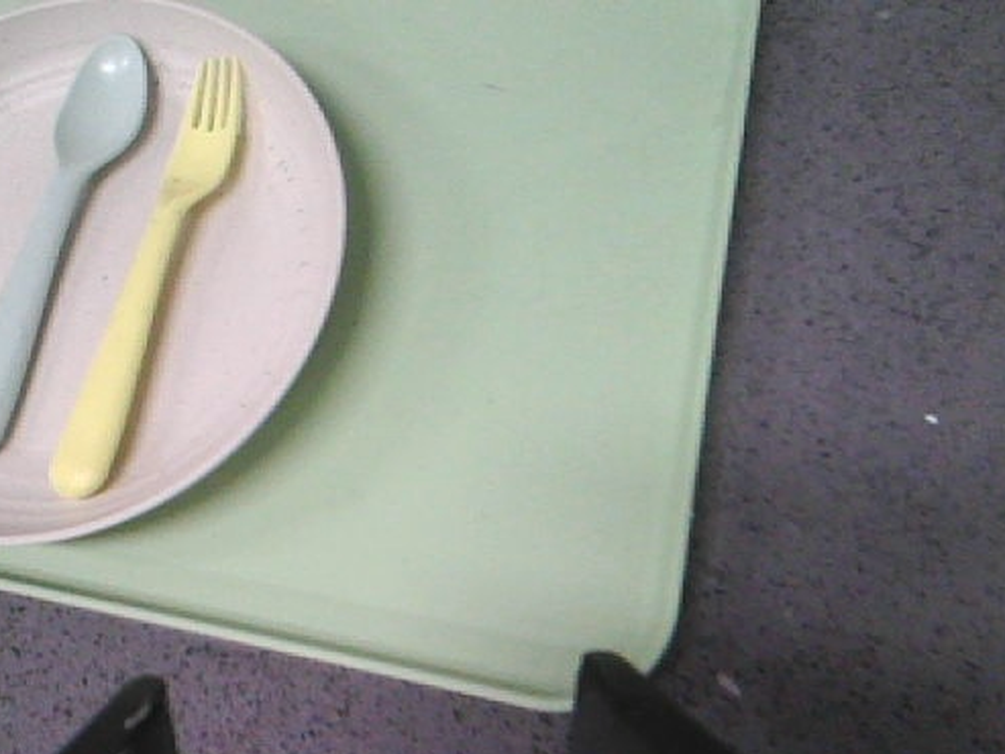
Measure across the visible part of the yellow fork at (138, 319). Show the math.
True size: about 16.3 cm
Edge pixels: (71, 496), (236, 62)
Size in pixels = sqrt((236 - 71)^2 + (496 - 62)^2) = 464 px
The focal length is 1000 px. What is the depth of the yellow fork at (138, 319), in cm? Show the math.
Distance from the camera = focal length * true size / size in pixels = 1000 * 16.3 / 464 = 35.1 cm
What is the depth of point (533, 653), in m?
0.282
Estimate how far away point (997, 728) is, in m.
0.263
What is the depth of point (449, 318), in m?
0.324
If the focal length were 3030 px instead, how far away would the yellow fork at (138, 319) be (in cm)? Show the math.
Distance from the camera = focal length * true size / size in pixels = 3030 * 16.3 / 464 = 106.4 cm
